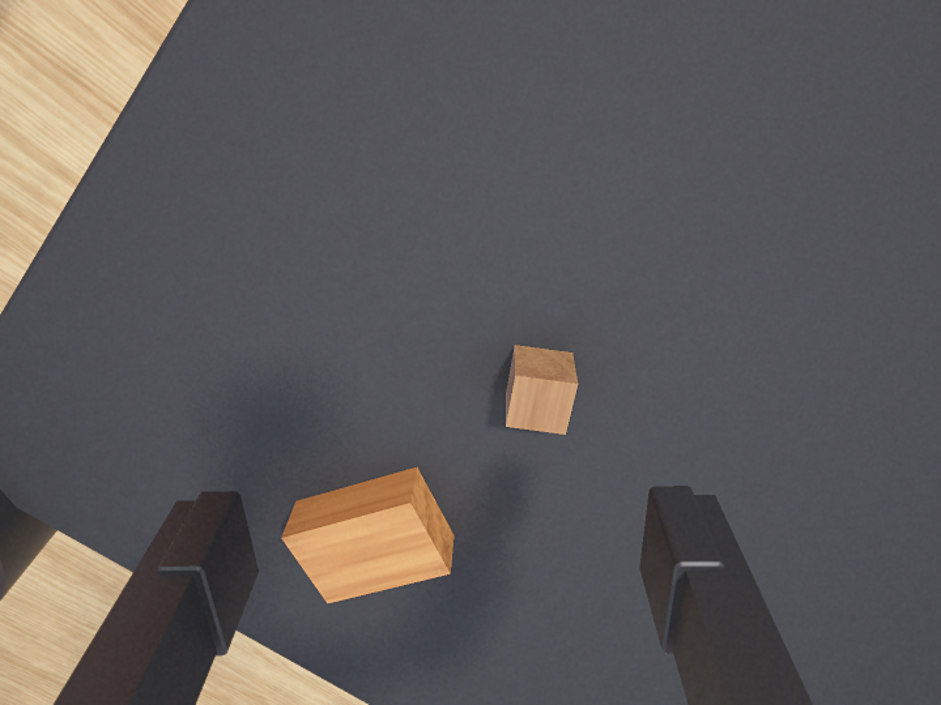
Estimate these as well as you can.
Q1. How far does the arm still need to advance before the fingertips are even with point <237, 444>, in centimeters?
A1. 9.7 cm

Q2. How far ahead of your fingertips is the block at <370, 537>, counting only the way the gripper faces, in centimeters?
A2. 7.7 cm

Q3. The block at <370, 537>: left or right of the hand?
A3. left

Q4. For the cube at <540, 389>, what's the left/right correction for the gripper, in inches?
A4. right by 1.0 in

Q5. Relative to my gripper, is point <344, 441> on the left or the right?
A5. left

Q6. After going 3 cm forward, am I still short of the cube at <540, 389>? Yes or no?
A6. yes

